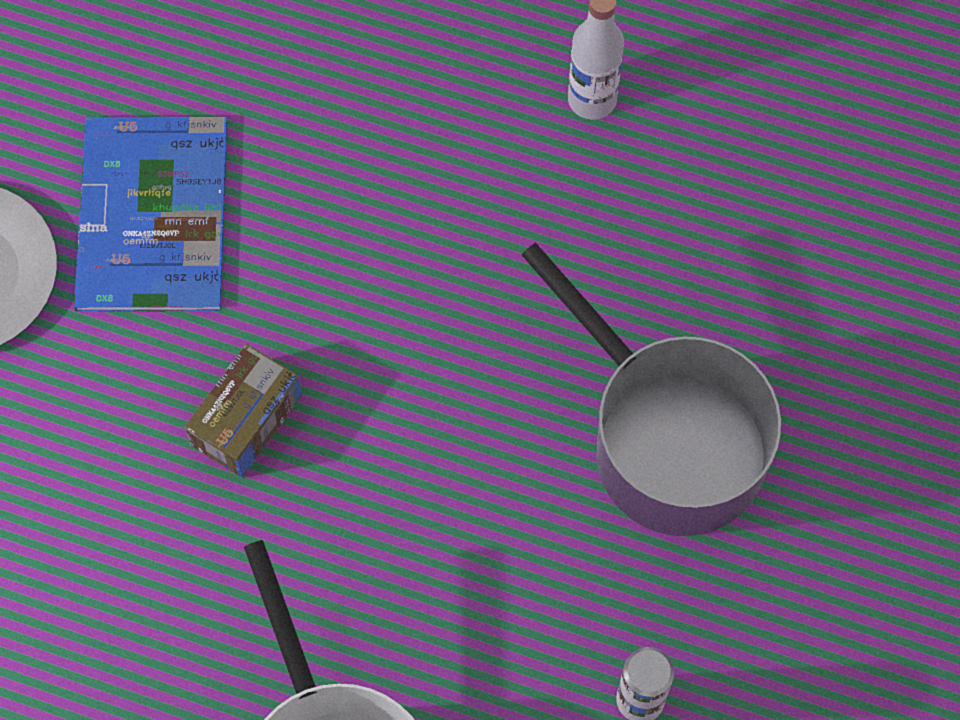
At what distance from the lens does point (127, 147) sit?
281.6cm

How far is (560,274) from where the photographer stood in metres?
2.625

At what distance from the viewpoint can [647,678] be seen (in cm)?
245.8

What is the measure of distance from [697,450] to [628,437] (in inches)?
3.16

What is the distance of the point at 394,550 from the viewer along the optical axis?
2.647 m

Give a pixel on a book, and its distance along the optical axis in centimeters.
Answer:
(151, 214), 278.4 centimeters

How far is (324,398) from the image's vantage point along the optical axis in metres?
2.713

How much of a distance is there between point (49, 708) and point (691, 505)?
0.737 metres

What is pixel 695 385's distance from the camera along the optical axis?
107.00 inches

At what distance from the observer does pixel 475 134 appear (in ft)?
9.316

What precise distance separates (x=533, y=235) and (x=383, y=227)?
0.586ft

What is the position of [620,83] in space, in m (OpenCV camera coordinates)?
(0.171, -0.337, 2.866)

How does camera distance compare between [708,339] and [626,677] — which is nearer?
[626,677]

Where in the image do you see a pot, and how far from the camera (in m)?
(676, 423), 2.701 m

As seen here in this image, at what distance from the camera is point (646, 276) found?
2.772 meters

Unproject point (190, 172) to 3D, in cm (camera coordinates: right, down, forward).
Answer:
(-34.6, -22.4, 280.4)

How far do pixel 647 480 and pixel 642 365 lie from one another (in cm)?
13.2

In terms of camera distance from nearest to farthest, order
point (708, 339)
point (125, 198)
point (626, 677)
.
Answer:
point (626, 677) < point (708, 339) < point (125, 198)

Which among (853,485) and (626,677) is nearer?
(626,677)
